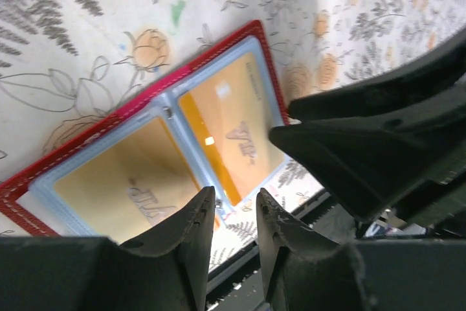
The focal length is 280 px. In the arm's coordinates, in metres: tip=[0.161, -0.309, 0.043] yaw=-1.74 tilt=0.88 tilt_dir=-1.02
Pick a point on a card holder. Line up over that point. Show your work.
Card holder: pixel (191, 144)
Spot straight below the gripper: (204, 178)
Offset right in the picture ≈ -0.008 m
Offset up in the picture ≈ 0.023 m
Picture right, in the arm's axes = (cos(yaw), sin(yaw)) = (cos(-1.74), sin(-1.74)) = (-0.168, -0.986)
Picture up, in the arm's axes = (-sin(yaw), cos(yaw)) = (0.986, -0.168)
Move = offset right * picture right + offset up * picture up = -0.008 * (-0.168, -0.986) + 0.023 * (0.986, -0.168) = (0.024, 0.004) m
Target = tip + move = (0.161, -0.309) + (0.024, 0.004) = (0.185, -0.305) m
Distance to move = sqrt(0.024^2 + 0.004^2) = 0.024 m
Lined up already (within 0.02 m)? 0.024 >= 0.02, so no
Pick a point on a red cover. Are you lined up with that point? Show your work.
Red cover: pixel (11, 189)
Spot straight below the gripper: (204, 178)
Offset right in the picture ≈ -0.089 m
Offset up in the picture ≈ 0.019 m (measured in the arm's xy plane; from this camera angle, the point appears below the landing spot)
Picture right, in the arm's axes = (cos(yaw), sin(yaw)) = (cos(-1.74), sin(-1.74)) = (-0.168, -0.986)
Picture up, in the arm's axes = (-sin(yaw), cos(yaw)) = (0.986, -0.168)
Move = offset right * picture right + offset up * picture up = -0.089 * (-0.168, -0.986) + 0.019 * (0.986, -0.168) = (0.034, 0.085) m
Target = tip + move = (0.161, -0.309) + (0.034, 0.085) = (0.195, -0.224) m
Distance to move = sqrt(0.034^2 + 0.085^2) = 0.092 m
Lined up (within 0.02 m)? 0.092 >= 0.02, so no
